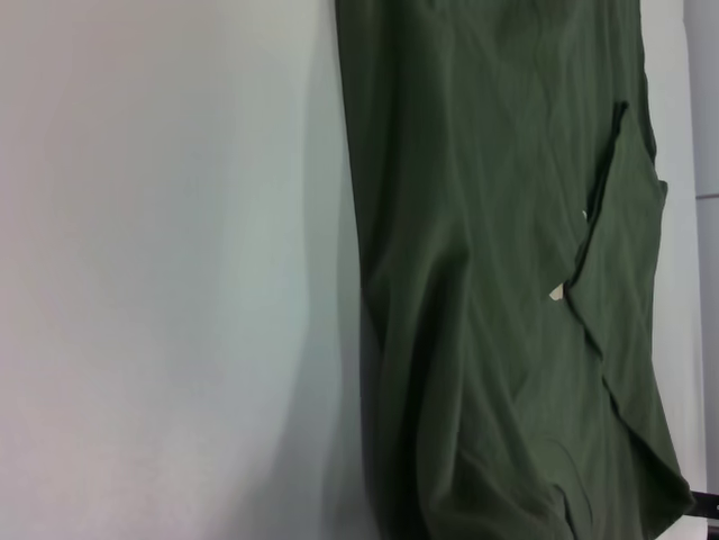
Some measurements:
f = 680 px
[request] Between the point at (591, 393) and the point at (276, 520), which is nearer the lens?
[reply] the point at (276, 520)
[request] Between the point at (602, 81) and the point at (512, 195), which is nearer the lens?
[reply] the point at (512, 195)
[request] Between the point at (711, 323) and the point at (118, 381), which is nearer the lens?
[reply] the point at (118, 381)
[request] quick q: the point at (513, 279) under 70 cm from the cam?
[reply] yes
[request] What is the distance between the point at (512, 195) and the point at (711, 323), measured point to point in centimeters?
[reply] around 63.3 cm
